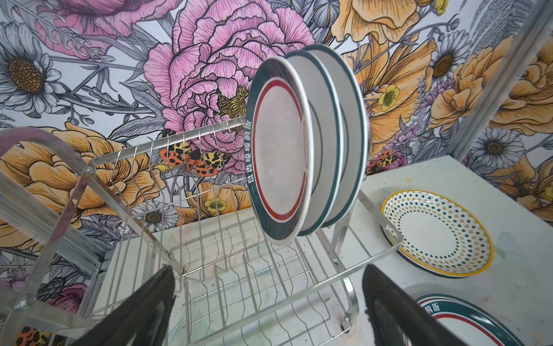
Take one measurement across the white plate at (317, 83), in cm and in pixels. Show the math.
Physical size ≈ 12.7 cm
Edges: (310, 53), (323, 221)
Size in the image = sqrt((323 - 310)^2 + (221 - 53)^2) = 169 px
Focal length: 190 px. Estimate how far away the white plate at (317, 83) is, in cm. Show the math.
Distance from the camera = focal length * physical size / size in the image = 190 * 12.7 / 169 = 14.3 cm
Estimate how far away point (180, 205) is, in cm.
51.2
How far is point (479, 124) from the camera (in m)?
0.62
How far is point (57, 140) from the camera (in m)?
0.23
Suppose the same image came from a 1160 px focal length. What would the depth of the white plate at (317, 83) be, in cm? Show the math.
Distance from the camera = focal length * physical size / size in the image = 1160 * 12.7 / 169 = 87.2 cm
